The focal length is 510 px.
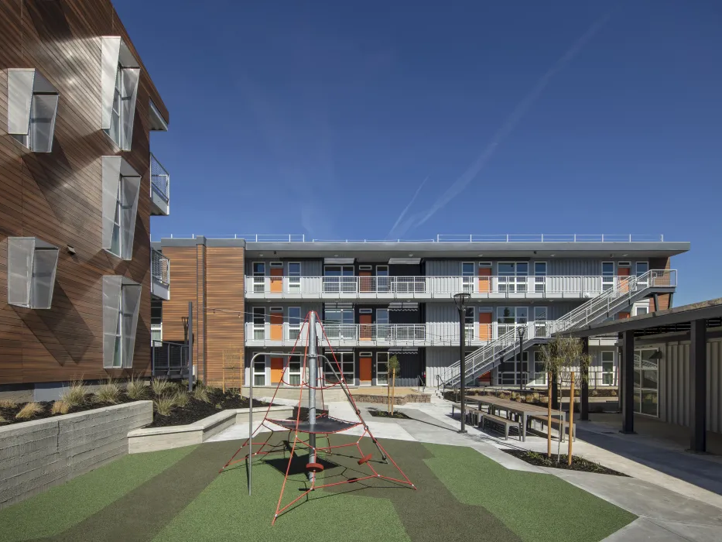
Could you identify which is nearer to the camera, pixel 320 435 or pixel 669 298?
pixel 320 435

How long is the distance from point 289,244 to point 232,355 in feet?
24.4

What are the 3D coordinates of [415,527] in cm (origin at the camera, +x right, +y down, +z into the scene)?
(75, 347, 685)

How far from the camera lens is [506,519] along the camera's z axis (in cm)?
714

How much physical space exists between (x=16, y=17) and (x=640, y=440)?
59.4ft

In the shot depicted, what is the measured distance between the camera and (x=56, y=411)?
9803 mm

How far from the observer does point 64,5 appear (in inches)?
507

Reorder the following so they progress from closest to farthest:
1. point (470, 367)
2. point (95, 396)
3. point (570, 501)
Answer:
point (570, 501), point (95, 396), point (470, 367)

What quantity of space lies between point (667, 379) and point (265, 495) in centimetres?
1557

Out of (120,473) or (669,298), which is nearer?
(120,473)

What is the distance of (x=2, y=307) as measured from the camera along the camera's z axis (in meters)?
10.4

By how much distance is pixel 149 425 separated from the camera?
1240 cm

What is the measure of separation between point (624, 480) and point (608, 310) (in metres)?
20.6

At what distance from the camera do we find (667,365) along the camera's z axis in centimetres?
1784

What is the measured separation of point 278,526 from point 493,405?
10.9 metres

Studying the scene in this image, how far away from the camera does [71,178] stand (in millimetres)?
13252

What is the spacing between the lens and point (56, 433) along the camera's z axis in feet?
28.3

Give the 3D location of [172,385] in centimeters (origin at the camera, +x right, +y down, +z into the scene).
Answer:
(-630, 382, 1713)

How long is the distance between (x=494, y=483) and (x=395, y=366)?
14.8 m

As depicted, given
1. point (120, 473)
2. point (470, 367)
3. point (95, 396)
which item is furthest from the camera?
point (470, 367)

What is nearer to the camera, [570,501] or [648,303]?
[570,501]

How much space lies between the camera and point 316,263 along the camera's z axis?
108 feet

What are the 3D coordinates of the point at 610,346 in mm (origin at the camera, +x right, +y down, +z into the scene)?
(15840, 4781, 31771)
